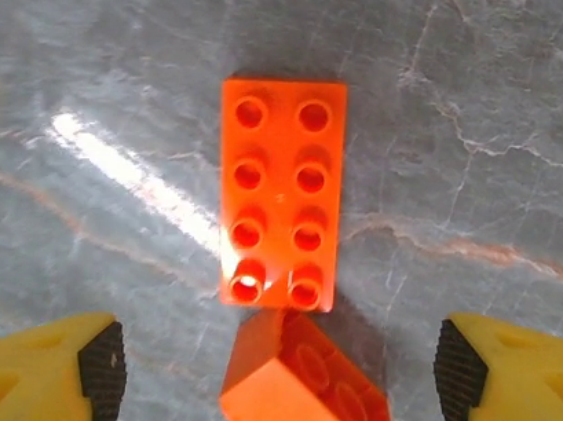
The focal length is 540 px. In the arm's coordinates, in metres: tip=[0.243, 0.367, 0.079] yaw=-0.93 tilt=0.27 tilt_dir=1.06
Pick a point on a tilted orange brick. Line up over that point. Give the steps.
Tilted orange brick: at (306, 398)
Going straight down, the gripper lands at: (299, 233)
Gap right in the picture ≈ 0.003 m
Gap up in the picture ≈ -0.036 m
Picture right, in the arm's axes = (cos(yaw), sin(yaw)) = (cos(-0.93), sin(-0.93)) = (0.598, -0.802)
Picture up, in the arm's axes = (-sin(yaw), cos(yaw)) = (0.802, 0.598)
Move = gap right * picture right + gap up * picture up = 0.003 * (0.598, -0.802) + (-0.036) * (0.802, 0.598) = (-0.027, -0.024) m
Target = tip + move = (0.243, 0.367) + (-0.027, -0.024) = (0.216, 0.343) m
Distance to move = sqrt((-0.027)^2 + (-0.024)^2) = 0.036 m
Lined up before moving (within 0.02 m)? 0.036 >= 0.02, so no
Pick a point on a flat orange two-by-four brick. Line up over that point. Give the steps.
Flat orange two-by-four brick: at (281, 191)
Going straight down, the gripper lands at: (299, 233)
Gap right in the picture ≈ -0.005 m
Gap up in the picture ≈ 0.010 m
Picture right, in the arm's axes = (cos(yaw), sin(yaw)) = (cos(-0.93), sin(-0.93)) = (0.598, -0.802)
Picture up, in the arm's axes = (-sin(yaw), cos(yaw)) = (0.802, 0.598)
Move = gap right * picture right + gap up * picture up = -0.005 * (0.598, -0.802) + 0.010 * (0.802, 0.598) = (0.005, 0.010) m
Target = tip + move = (0.243, 0.367) + (0.005, 0.010) = (0.248, 0.377) m
Distance to move = sqrt(0.005^2 + 0.010^2) = 0.011 m
Lined up before moving (within 0.02 m)? 0.011 < 0.02, so yes
